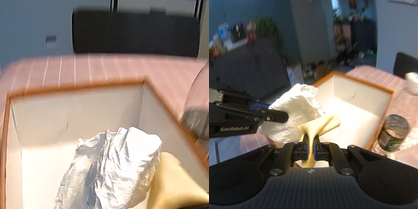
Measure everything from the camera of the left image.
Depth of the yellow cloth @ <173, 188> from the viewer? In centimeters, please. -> That's 16.4 cm.
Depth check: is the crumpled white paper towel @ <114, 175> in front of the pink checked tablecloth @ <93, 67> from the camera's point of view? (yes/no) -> Yes.
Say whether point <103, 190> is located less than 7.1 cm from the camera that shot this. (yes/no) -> No.
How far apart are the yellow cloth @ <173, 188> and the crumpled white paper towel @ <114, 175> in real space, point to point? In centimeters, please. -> Roughly 5.5 cm.
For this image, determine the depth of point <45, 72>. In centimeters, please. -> Depth: 66.8 cm.
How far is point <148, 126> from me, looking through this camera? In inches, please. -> That's 15.1 in.
